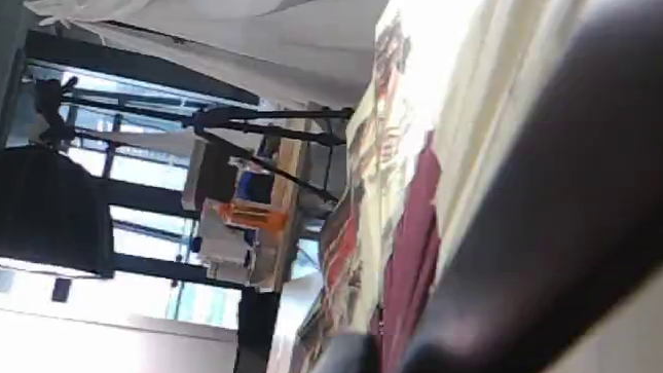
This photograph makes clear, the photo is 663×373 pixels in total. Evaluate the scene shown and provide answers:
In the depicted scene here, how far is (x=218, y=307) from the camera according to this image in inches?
173.37

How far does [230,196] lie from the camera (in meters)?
3.531

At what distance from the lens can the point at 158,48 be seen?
3.019 metres

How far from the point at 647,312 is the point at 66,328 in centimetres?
343.6

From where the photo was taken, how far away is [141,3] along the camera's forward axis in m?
2.703

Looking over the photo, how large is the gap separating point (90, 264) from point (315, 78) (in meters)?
1.337

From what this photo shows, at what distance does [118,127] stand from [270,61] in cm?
160.5

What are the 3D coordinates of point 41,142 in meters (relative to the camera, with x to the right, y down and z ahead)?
(-1.204, -0.186, 4.027)

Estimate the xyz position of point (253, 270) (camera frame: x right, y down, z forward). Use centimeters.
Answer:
(-27.5, 29.9, 334.1)

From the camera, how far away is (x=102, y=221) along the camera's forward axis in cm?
388.9

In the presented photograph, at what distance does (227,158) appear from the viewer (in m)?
3.542

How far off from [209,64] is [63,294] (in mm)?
1766

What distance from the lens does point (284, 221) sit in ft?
10.391

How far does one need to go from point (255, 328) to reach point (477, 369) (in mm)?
3176

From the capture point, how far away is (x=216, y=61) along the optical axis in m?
2.983

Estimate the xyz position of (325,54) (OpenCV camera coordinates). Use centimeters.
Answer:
(-1.8, -39.5, 279.5)

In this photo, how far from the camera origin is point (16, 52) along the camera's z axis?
6.128 m

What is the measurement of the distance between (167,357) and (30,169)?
2.999 feet
